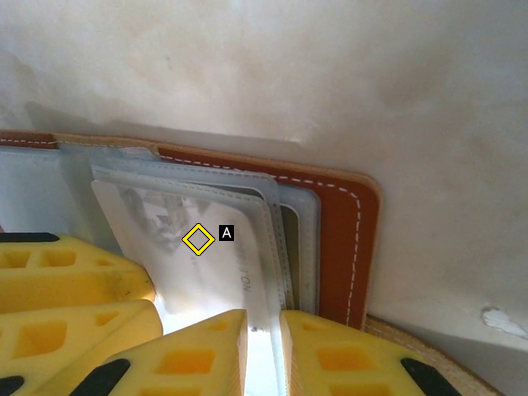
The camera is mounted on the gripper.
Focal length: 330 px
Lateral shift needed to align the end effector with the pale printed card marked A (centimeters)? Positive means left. 1.8
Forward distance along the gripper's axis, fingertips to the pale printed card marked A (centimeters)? 0.5
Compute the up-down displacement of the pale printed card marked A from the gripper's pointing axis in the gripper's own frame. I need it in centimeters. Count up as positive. 2.5
